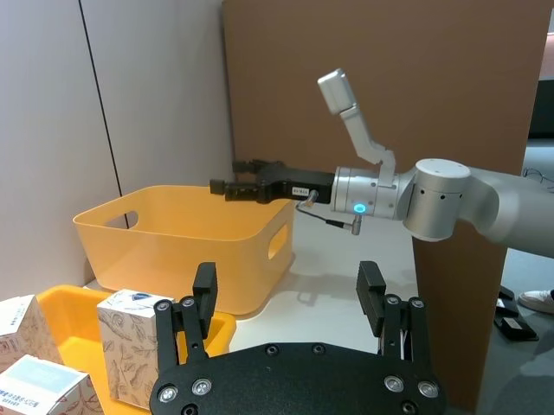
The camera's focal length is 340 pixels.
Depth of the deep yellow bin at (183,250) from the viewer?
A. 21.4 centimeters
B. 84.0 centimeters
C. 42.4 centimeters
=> C.
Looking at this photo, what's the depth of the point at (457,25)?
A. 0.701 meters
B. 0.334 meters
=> A.
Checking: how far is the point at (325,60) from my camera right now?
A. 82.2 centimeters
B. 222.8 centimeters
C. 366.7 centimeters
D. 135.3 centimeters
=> A.
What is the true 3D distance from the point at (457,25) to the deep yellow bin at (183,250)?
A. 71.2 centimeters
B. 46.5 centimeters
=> A.
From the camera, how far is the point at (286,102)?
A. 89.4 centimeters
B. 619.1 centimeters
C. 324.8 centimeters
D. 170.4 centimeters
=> A.
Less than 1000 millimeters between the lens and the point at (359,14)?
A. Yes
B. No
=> A.
